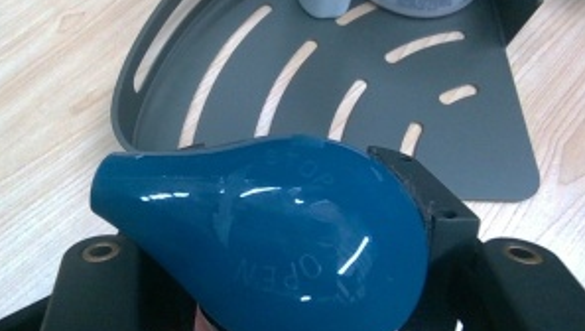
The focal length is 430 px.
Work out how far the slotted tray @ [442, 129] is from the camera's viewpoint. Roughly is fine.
254mm
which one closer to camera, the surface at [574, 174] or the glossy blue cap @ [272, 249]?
the glossy blue cap @ [272, 249]
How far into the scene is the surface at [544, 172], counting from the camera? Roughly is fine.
250mm
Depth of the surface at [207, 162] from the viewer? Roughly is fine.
78mm
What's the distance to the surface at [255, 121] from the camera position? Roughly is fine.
243mm
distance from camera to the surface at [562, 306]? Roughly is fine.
65mm
